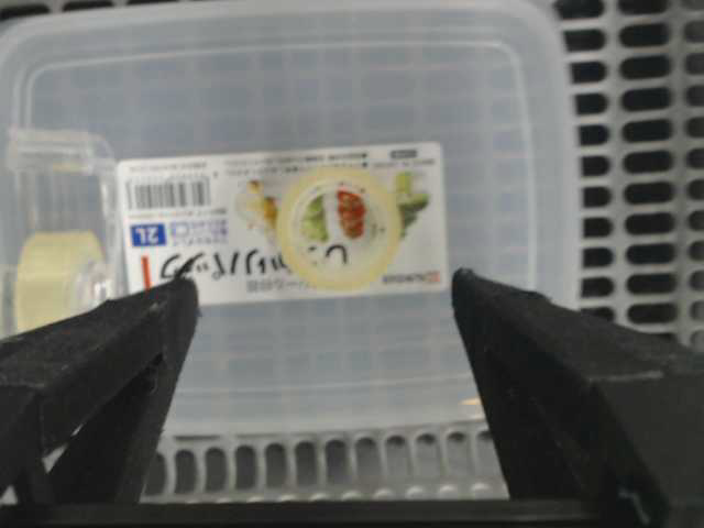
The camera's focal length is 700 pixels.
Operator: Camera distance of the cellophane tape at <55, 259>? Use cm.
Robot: 21.9 centimetres
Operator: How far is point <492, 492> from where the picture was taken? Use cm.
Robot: 29.7 centimetres
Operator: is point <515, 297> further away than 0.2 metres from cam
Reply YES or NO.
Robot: NO
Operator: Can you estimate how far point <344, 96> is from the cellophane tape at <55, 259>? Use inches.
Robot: 4.3 inches
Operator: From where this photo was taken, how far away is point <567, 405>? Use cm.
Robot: 10.0 centimetres
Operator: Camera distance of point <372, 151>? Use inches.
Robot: 9.7 inches
